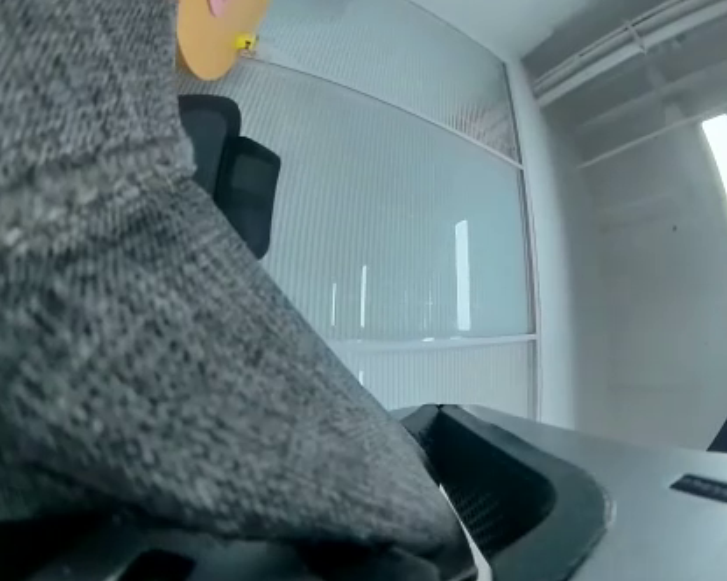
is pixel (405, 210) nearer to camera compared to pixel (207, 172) No
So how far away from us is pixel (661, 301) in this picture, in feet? ~4.1 feet
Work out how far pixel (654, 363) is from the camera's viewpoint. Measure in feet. ~4.2 feet
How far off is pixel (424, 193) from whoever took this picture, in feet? ~3.7 feet
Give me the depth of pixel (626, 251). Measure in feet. ~4.9 feet
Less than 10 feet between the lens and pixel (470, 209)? Yes
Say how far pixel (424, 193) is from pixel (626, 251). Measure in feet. ~6.4 feet
